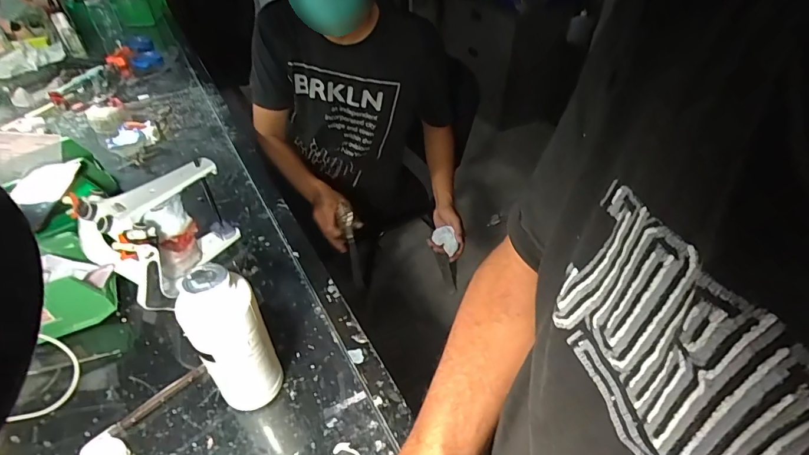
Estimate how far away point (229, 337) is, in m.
0.431
